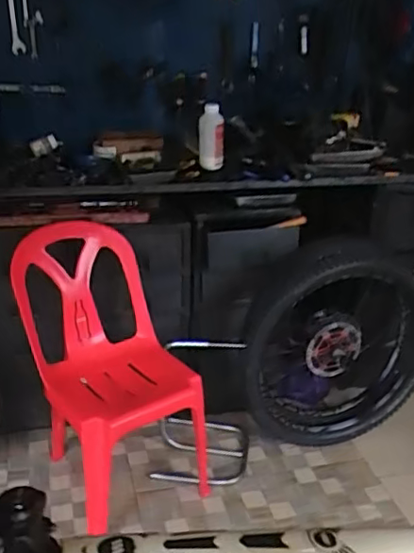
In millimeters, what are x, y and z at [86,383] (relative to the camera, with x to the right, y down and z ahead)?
(-345, 306, 1669)

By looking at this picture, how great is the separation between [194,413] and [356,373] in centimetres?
89.9

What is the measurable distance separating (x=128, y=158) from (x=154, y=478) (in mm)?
1049

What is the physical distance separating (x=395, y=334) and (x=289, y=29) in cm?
108.2

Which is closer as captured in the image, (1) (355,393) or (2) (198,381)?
(2) (198,381)

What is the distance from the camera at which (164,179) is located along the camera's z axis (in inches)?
71.85

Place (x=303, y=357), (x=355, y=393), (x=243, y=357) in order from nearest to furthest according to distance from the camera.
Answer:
(x=243, y=357), (x=303, y=357), (x=355, y=393)

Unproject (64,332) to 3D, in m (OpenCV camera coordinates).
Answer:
(-0.418, 0.166, 1.732)

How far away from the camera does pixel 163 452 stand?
196.1cm

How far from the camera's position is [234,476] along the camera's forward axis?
188.0 cm

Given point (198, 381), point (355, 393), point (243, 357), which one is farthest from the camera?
point (355, 393)

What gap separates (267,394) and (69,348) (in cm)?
64.2

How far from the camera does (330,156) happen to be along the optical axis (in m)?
1.907

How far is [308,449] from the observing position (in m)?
1.960

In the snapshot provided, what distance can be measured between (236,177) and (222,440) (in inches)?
34.55

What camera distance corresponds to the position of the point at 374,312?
81.20 inches

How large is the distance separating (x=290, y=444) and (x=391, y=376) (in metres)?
0.435

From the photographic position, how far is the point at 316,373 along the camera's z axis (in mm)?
2018

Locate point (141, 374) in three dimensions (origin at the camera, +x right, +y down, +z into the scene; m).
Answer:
(-0.195, 0.293, 1.755)

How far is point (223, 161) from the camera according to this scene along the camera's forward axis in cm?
187.5

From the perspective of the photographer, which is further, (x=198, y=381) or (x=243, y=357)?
(x=243, y=357)

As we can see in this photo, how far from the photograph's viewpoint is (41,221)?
5.624 ft

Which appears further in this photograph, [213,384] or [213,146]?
[213,384]
